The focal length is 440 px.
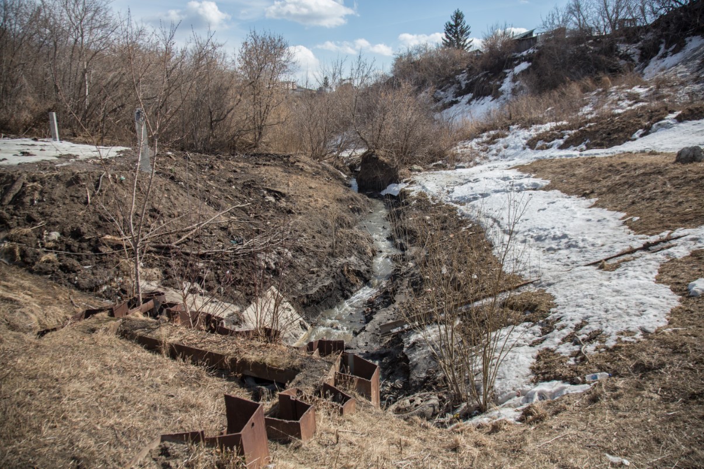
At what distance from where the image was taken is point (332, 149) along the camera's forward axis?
1552 cm

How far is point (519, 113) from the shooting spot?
18.2 metres

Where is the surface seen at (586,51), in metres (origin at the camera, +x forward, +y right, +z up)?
(23.42, 12.50, 9.75)

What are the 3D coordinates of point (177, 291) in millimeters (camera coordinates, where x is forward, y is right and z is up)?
(4926, -1953, -642)

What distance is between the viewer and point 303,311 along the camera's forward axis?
6273mm

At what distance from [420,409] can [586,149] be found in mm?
11002

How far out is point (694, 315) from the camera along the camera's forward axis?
3545 millimetres

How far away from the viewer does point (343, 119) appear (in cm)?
1544

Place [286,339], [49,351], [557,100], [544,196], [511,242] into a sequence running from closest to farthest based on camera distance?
[49,351] < [286,339] < [511,242] < [544,196] < [557,100]

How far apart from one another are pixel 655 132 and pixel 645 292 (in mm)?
8866

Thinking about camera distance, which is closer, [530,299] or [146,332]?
[146,332]

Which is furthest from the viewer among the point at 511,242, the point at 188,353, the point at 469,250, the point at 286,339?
the point at 511,242

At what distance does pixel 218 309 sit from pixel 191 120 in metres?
9.23

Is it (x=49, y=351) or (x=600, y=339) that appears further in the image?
(x=600, y=339)

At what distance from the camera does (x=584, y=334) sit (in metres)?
3.89

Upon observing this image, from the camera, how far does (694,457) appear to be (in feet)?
6.97

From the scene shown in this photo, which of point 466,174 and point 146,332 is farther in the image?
point 466,174

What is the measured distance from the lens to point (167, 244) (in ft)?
17.7

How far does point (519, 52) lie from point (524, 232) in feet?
84.4

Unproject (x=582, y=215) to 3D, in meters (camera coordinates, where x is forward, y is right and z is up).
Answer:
(7.13, 3.75, 0.30)

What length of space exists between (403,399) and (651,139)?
10.2 meters

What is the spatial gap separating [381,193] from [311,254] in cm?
596

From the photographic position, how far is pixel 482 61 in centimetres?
2967
